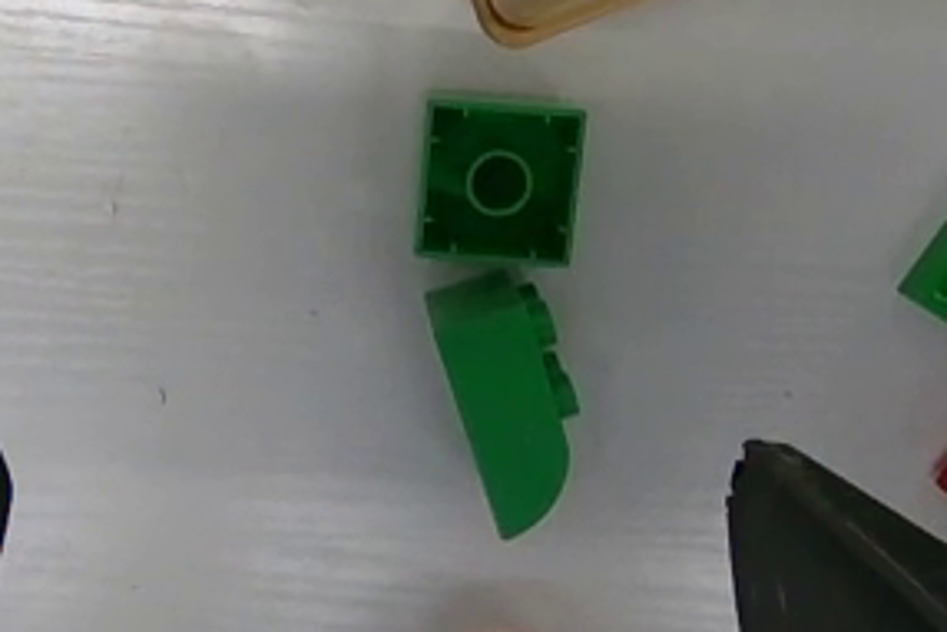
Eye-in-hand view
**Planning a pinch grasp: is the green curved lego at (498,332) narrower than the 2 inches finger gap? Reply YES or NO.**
YES.

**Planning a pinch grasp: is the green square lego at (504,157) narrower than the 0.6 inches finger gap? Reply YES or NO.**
NO.

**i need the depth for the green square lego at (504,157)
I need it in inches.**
Around 10.1 inches.

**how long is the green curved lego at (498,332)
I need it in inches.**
Around 1.9 inches.

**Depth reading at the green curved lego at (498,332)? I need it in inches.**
Around 10.0 inches.

